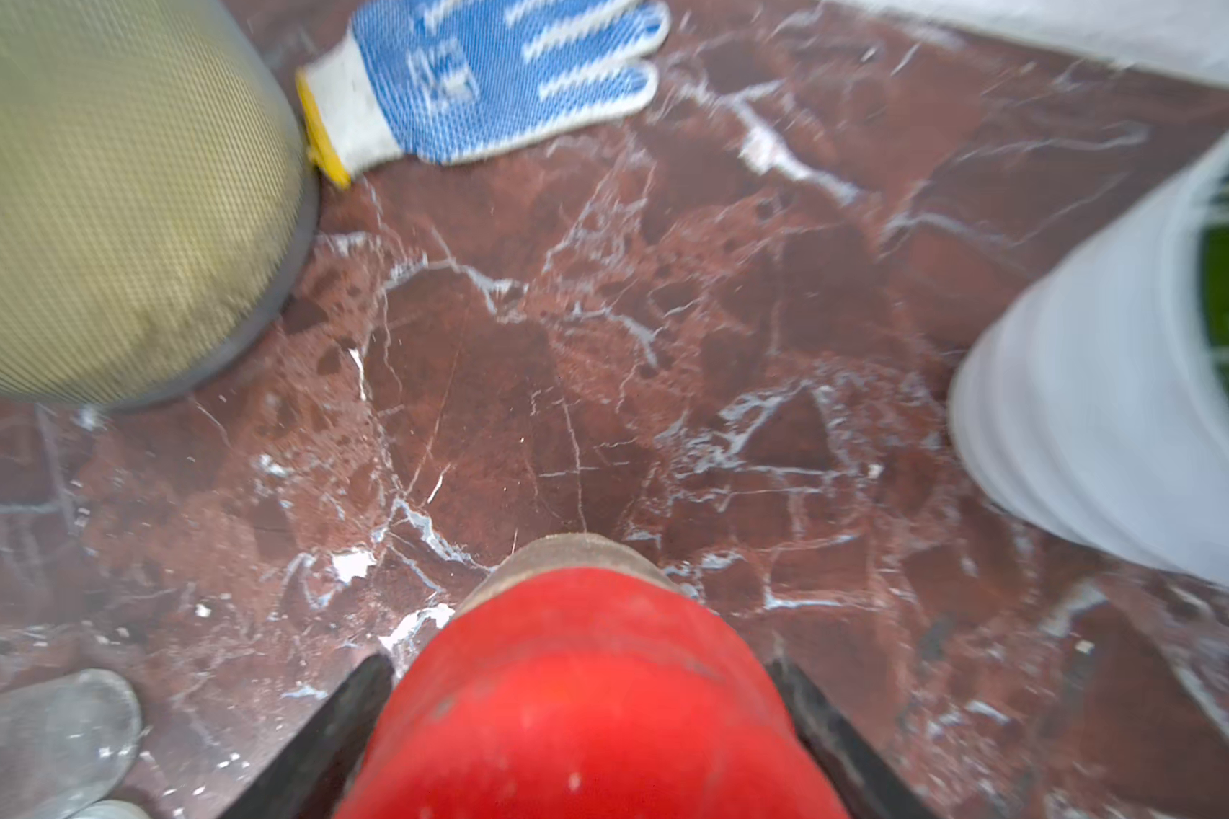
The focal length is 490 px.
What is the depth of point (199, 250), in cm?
21.7
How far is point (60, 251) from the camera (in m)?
0.17
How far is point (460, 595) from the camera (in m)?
0.23
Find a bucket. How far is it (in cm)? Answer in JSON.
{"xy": [1103, 437], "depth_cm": 14.0}
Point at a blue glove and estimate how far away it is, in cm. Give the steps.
Location: (465, 68)
Edge pixels: (300, 93), (668, 16)
Span in pixels = √((668 − 300)² + (93 − 16)²) = 376 px
Physical span ≈ 21.7 cm
Distance from the camera = focal length × physical span ÷ span in pixels = 490 × 21.7 ÷ 376 = 28.3 cm
